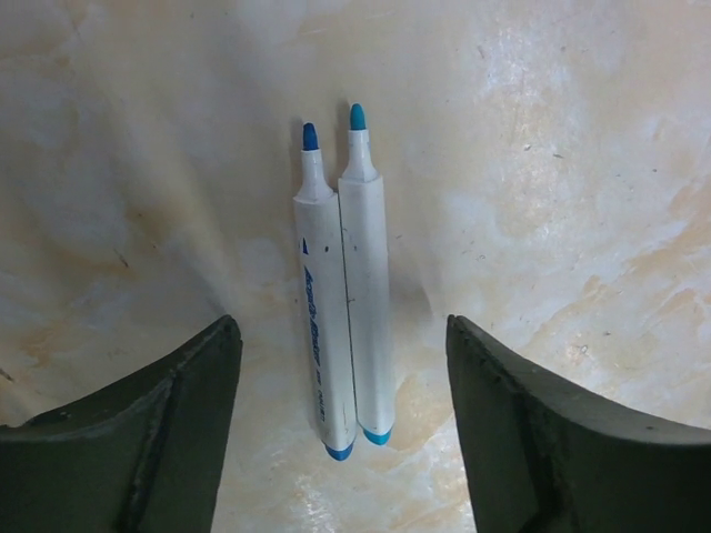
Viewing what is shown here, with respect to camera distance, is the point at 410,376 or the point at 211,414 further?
the point at 410,376

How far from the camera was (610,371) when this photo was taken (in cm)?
18.1

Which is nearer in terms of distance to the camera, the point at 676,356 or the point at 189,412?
the point at 189,412

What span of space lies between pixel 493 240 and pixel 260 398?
94mm

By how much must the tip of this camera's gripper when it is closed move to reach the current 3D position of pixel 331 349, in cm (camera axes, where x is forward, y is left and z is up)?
(0.4, 0.4, -0.7)

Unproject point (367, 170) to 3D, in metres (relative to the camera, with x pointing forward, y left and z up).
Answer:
(0.134, -0.003, 0.027)

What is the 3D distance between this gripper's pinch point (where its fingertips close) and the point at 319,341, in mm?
10

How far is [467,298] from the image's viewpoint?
0.16 metres

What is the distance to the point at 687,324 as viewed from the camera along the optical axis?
17.8cm

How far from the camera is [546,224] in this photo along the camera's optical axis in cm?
15.4

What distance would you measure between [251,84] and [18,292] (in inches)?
3.62

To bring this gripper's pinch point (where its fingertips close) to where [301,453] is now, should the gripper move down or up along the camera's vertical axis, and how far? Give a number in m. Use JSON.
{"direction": "down", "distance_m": 0.050}

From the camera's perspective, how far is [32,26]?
0.373 feet

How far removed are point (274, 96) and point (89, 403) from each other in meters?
0.09

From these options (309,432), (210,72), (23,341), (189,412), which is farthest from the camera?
(309,432)

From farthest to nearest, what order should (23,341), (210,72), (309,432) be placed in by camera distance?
1. (309,432)
2. (23,341)
3. (210,72)

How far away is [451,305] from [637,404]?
9.3cm

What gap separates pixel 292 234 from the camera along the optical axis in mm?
143

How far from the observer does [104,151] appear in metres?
0.13

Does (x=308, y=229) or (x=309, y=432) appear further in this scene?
(x=309, y=432)

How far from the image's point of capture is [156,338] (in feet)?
0.49

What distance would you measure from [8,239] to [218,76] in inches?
2.97

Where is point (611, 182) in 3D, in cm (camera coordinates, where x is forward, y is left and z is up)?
(15.2, -8.0, 2.6)

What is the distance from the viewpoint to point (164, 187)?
13.3 cm

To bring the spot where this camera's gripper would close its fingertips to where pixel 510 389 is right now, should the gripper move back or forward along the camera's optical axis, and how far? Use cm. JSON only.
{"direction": "back", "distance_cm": 5.9}

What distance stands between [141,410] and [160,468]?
0.043ft

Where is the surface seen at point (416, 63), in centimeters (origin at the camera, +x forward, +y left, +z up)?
(13.0, -1.6, 5.5)
